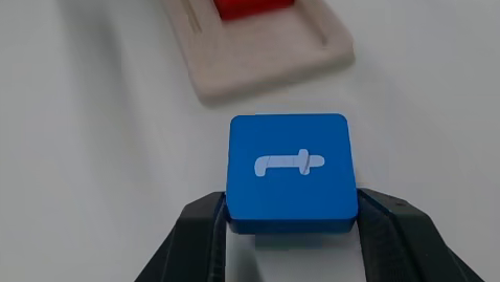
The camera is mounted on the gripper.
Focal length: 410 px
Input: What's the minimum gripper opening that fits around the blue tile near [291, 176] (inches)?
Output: 1.2 inches
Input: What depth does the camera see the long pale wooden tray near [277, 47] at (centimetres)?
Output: 16.3 centimetres
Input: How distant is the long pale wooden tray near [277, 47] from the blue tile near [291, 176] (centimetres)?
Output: 8.1 centimetres
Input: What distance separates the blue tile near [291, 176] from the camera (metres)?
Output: 0.098 metres
